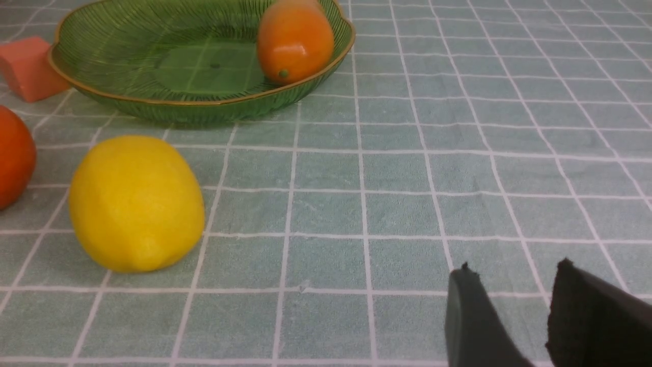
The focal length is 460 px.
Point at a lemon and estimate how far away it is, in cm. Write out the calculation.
Location: (134, 200)
Endpoints: (118, 136), (152, 270)
Apparent size = sqrt((152 - 118)^2 + (270 - 136)^2) = 138 px
Physical size: about 7.6 cm
Depth = focal length * physical size / apparent size = 460 * 7.6 / 138 = 25.3 cm
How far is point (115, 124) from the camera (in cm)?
36.2
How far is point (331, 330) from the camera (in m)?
0.237
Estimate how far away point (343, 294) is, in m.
0.252
